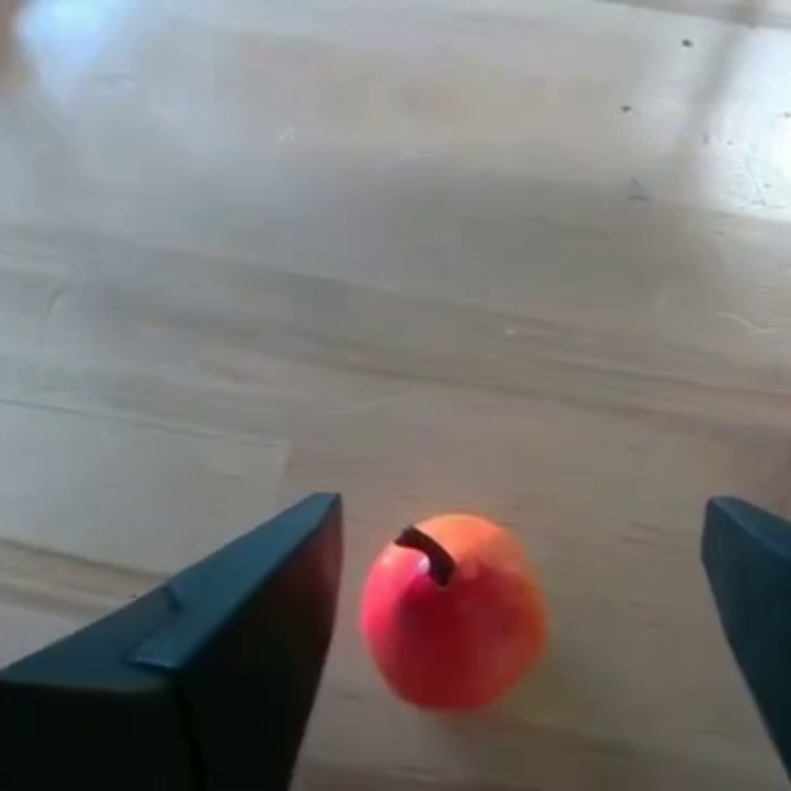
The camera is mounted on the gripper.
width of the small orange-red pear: 3 centimetres.
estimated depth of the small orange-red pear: 11 centimetres.
